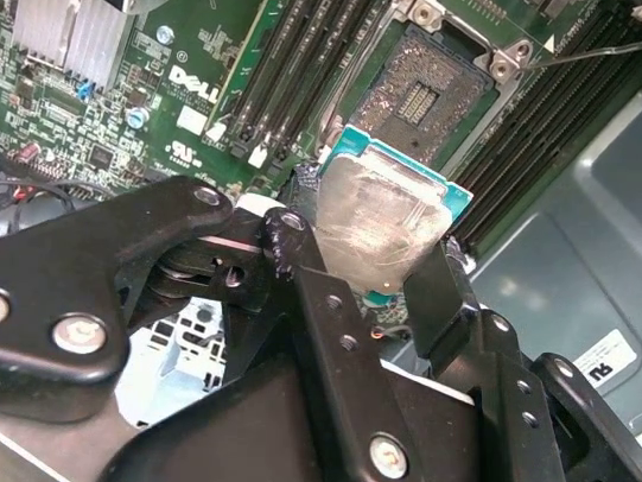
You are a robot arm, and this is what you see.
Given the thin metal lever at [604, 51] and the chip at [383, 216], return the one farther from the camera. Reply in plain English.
In this photo, of the thin metal lever at [604, 51] and the chip at [383, 216], the more distant one is the thin metal lever.
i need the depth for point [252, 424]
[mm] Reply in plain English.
The range from the camera to point [252, 424] is 64 mm.
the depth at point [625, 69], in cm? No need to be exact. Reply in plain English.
The range from the camera to point [625, 69] is 22 cm.
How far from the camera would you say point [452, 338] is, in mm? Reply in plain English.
In camera coordinates, point [452, 338] has a depth of 120 mm.
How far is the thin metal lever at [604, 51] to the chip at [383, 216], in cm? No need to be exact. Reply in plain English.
The distance of the thin metal lever at [604, 51] from the chip at [383, 216] is about 16 cm.
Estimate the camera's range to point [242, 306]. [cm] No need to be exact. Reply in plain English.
Along the camera's viewing axis, point [242, 306] is 11 cm out.
